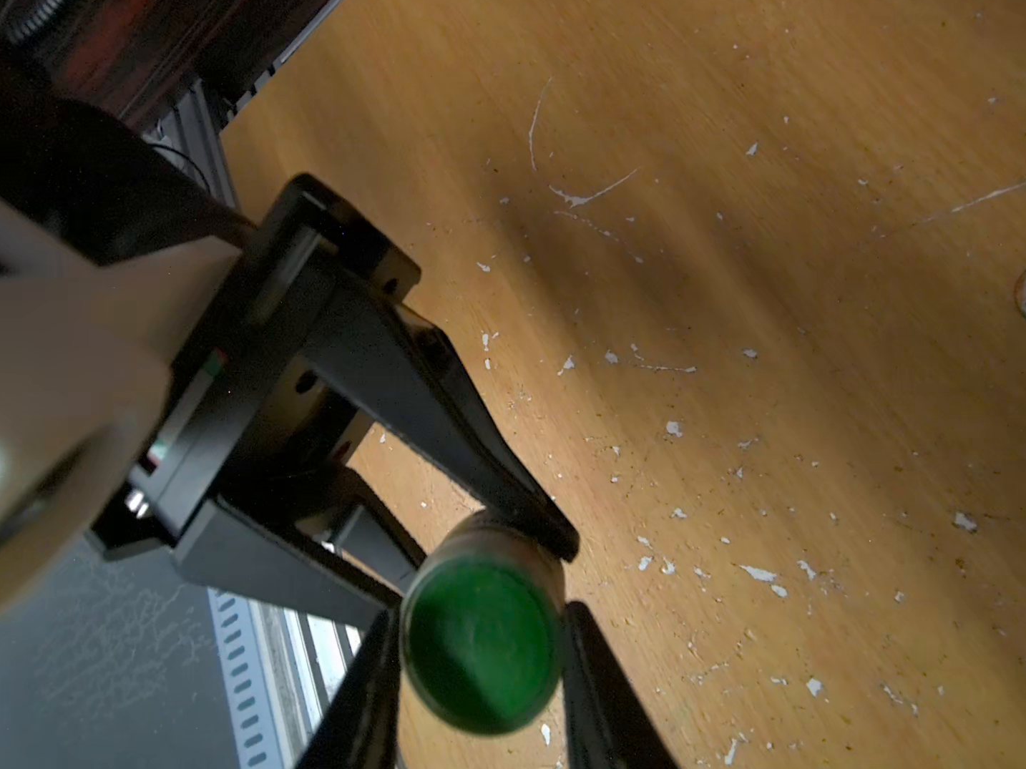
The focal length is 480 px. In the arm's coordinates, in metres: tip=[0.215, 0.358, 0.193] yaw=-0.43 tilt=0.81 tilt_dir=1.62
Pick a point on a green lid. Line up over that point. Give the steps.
Green lid: pixel (483, 669)
Spot straight below the gripper: (468, 633)
Gap right in the image ~ 0.006 m
Gap up in the image ~ -0.004 m
Image right, in the arm's axes = (cos(yaw), sin(yaw)) = (cos(-0.43), sin(-0.43)) = (0.909, -0.417)
Image up, in the arm's axes = (-sin(yaw), cos(yaw)) = (0.417, 0.909)
Move = gap right * image right + gap up * image up = 0.006 * (0.909, -0.417) + (-0.004) * (0.417, 0.909) = (0.004, -0.006) m
Target = tip + move = (0.215, 0.358) + (0.004, -0.006) = (0.219, 0.352) m
Length of the move = sqrt(0.004**2 + (-0.006)**2) = 0.007 m
Lined up before moving (within 0.02 m)? 0.007 < 0.02, so yes
